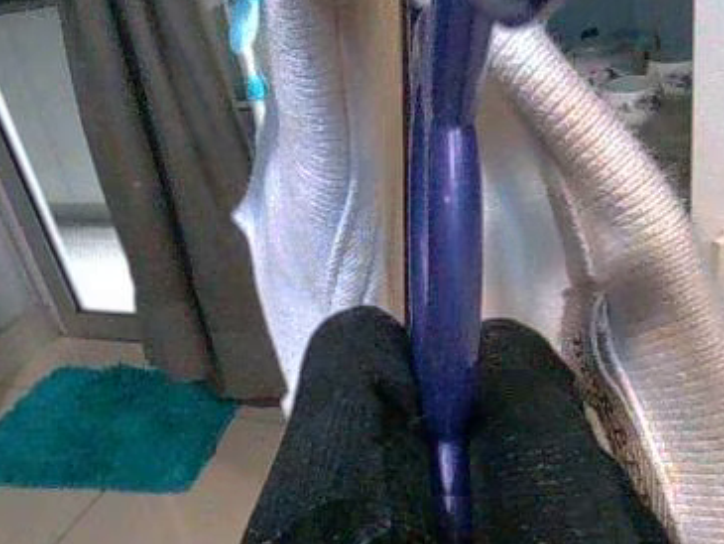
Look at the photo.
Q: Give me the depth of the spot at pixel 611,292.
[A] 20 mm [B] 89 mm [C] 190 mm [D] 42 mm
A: B
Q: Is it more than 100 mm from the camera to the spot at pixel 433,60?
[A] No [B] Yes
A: A
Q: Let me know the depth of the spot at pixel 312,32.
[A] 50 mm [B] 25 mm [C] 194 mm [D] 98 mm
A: D
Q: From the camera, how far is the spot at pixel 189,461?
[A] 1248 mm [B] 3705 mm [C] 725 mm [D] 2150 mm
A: A
